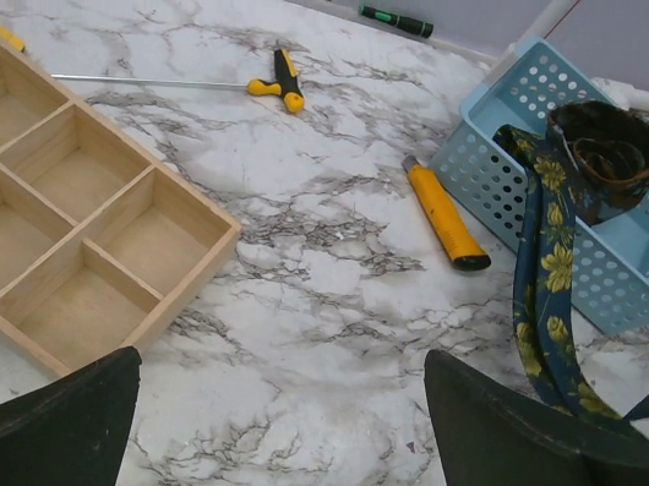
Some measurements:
> Which way, left or right, should the wooden compartment box at x=47, y=220 be pushed, as seen from the camera, to bring it to the middle of the picture?
Right.
> If a marble started at the pale blue perforated plastic basket at x=632, y=288 and rolled straight toward the left edge of the photo, would it cross the photo's centre line?
Yes.
> In a selfie-style mirrored version of this photo, is the pale blue perforated plastic basket at x=632, y=288 on the left side?
Yes.
